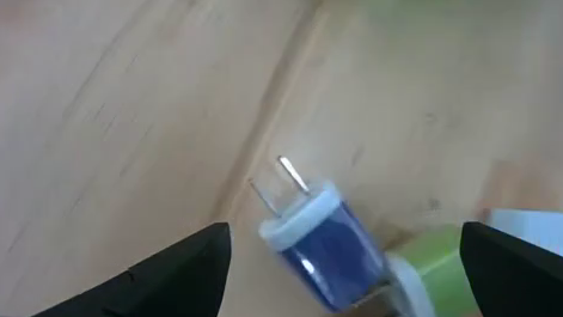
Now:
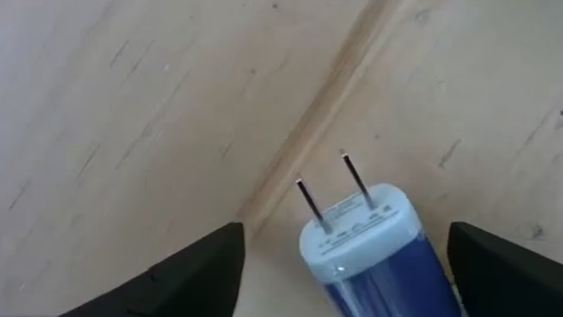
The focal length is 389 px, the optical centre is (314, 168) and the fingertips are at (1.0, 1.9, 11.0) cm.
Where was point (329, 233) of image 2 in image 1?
[280, 217]
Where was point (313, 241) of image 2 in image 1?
[271, 221]
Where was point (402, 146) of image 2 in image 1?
[323, 151]
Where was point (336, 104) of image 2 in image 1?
[271, 125]
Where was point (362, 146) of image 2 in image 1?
[295, 153]
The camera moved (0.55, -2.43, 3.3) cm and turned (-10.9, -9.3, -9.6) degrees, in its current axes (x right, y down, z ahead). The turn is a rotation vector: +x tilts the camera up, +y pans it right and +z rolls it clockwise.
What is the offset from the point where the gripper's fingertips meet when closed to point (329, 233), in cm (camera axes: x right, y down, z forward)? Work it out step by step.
Match in image 1: (280, 217)
Lens distortion: small
With the camera's turn undone = (280, 217) rotated by (10.9, 9.3, 9.6) degrees = (342, 142)
Disparity in y = 142 - 233 = -91 px
Pixels from centre = 142 - 168 = -26 px
Depth = (focal length * move down - pixels from centre * move ahead) / disparity = (389 * (-2.43) - (-26) * 3.3) / (-91) = (-945.27 - (-85.8)) / (-91) = -859.47 / (-91) = 9.4 cm
Right of the camera = (x - centre x) * depth / focal length = (329 - 314) * 9.4 / 389 = 0.4 cm
Down from the camera = (y - centre y) * depth / focal length = (233 - 168) * 9.4 / 389 = 1.6 cm
Offset = (right, down, depth) - fingertips = (0.4, 1.6, 9.4) - (1.0, 1.9, 11.0) = (-0.6, -0.3, -1.6) cm
Between the fingers? yes
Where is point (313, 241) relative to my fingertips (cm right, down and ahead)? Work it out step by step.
Match in image 1: (271, 221)
Lens distortion: small
With the camera's turn undone = (271, 221) rotated by (10.9, 9.3, 9.6) degrees = (332, 144)
Disparity in y = 144 - 241 = -97 px
Pixels from centre = 144 - 168 = -24 px
Depth = (focal length * move down - pixels from centre * move ahead) / disparity = (389 * (-2.43) - (-24) * 3.3) / (-97) = (-945.27 - (-79.2)) / (-97) = -866.07 / (-97) = 8.9 cm
Right of the camera = (x - centre x) * depth / focal length = (313 - 314) * 8.9 / 389 = 0.0 cm
Down from the camera = (y - centre y) * depth / focal length = (241 - 168) * 8.9 / 389 = 1.7 cm
Offset = (right, down, depth) - fingertips = (0.0, 1.7, 8.9) - (1.0, 1.9, 11.0) = (-1.0, -0.2, -2.1) cm
Between the fingers? yes
